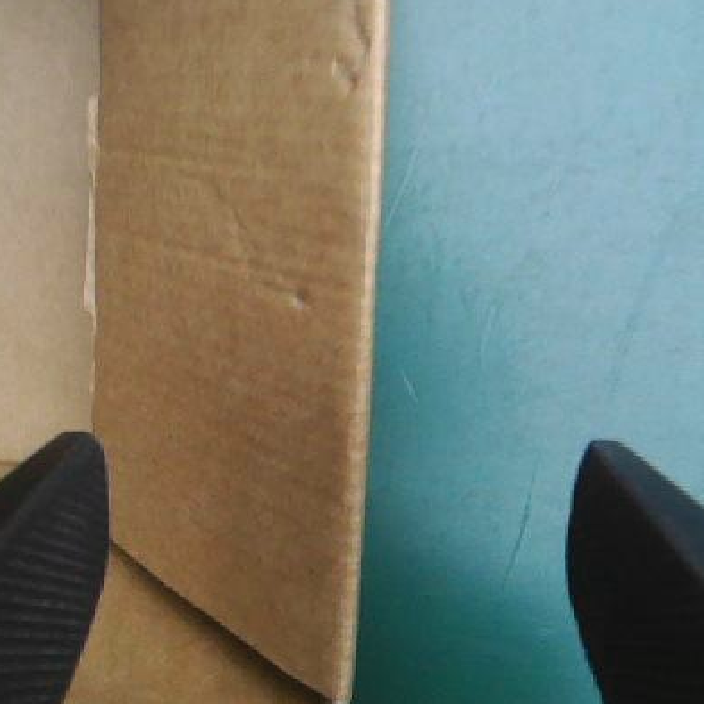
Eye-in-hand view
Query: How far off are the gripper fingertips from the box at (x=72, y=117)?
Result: around 7.8 inches
